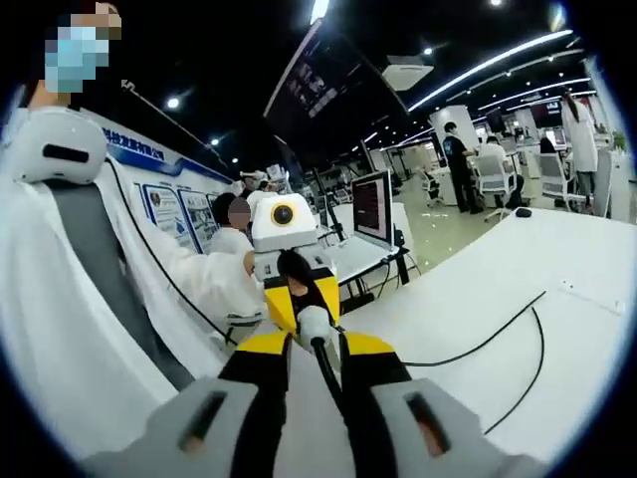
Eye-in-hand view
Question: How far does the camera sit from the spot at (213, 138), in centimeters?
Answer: 301.8 cm

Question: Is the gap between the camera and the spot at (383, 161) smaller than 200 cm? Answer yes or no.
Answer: no

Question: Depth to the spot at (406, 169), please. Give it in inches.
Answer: 199.0 in

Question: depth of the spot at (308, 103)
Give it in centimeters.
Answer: 60.0 cm

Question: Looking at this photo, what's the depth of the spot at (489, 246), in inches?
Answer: 24.1 in

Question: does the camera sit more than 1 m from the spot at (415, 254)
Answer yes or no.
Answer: yes

